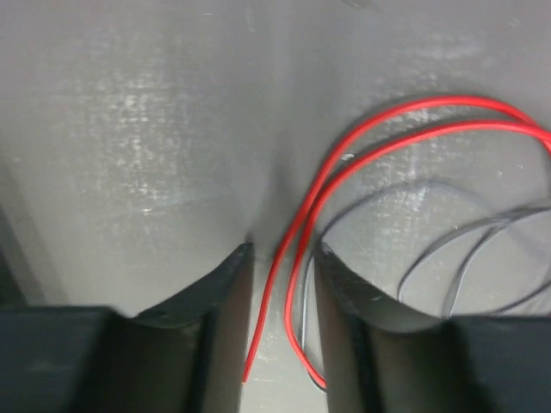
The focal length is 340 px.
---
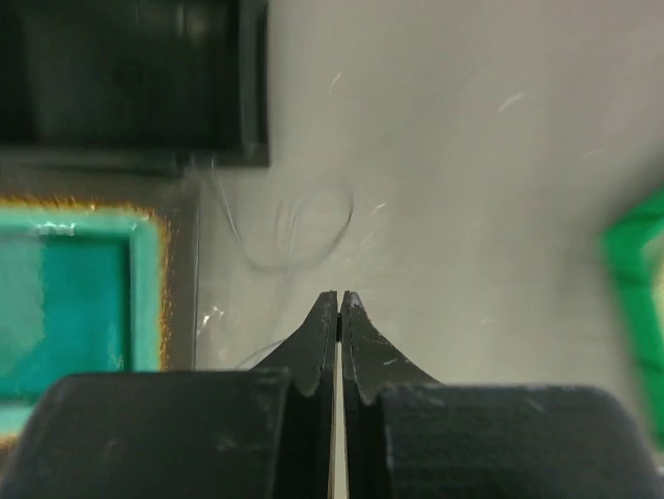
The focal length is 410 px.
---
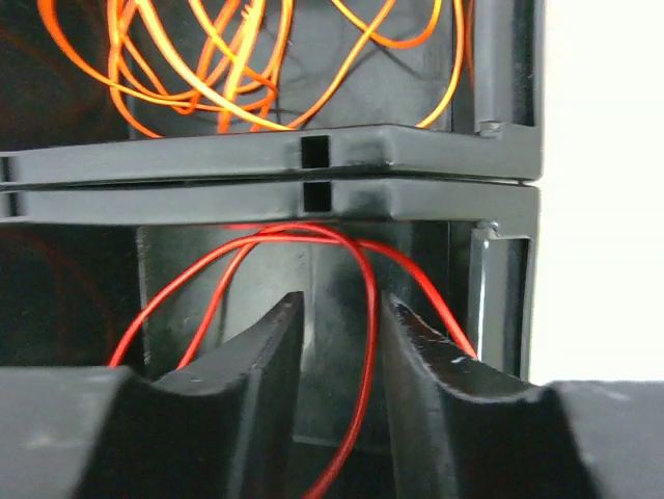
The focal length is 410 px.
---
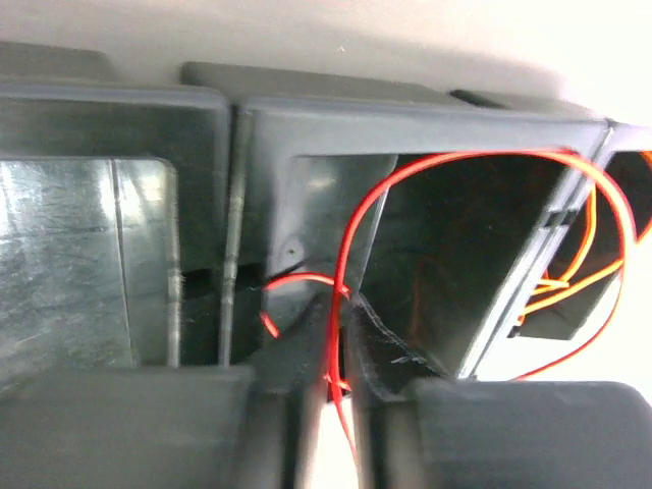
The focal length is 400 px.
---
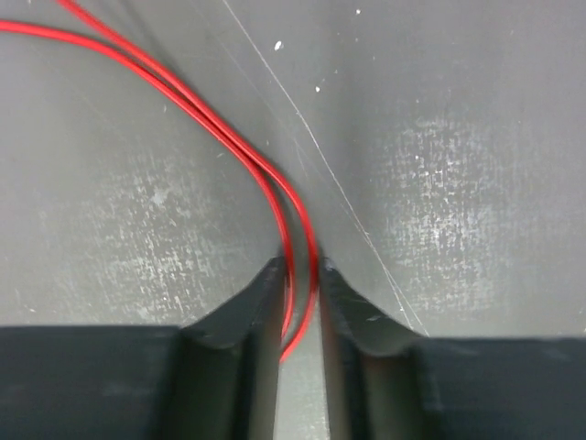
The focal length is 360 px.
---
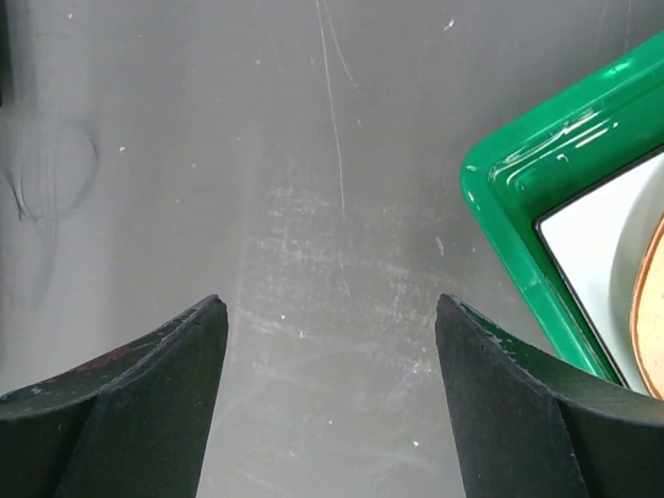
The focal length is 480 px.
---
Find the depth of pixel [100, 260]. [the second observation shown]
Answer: 273 mm
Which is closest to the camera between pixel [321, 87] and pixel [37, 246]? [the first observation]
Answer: pixel [321, 87]
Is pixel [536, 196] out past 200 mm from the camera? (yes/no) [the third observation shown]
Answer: no
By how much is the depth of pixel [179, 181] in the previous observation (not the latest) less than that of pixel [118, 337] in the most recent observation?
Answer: 225 mm
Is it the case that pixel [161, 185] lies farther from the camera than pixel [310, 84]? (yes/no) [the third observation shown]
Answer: no
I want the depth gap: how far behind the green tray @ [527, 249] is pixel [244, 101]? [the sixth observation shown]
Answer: 110 mm
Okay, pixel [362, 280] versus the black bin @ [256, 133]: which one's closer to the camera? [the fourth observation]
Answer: the black bin @ [256, 133]
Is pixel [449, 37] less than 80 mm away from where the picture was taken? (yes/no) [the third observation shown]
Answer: no
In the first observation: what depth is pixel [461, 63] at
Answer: 117 mm
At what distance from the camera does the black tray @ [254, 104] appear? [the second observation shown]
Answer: 273 mm
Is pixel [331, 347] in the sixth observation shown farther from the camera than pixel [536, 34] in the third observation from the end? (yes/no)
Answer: yes
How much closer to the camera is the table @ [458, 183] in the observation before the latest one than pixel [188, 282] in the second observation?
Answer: 163 mm
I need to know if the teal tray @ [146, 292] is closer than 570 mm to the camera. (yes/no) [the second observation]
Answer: yes
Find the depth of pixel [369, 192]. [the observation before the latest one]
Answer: 143 mm
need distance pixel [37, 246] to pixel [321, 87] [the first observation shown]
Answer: 141 mm
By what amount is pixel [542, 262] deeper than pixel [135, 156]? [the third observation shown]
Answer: 52 mm
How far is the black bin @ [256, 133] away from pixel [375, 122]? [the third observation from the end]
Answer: 24 mm
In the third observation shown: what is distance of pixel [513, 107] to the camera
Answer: 112 mm
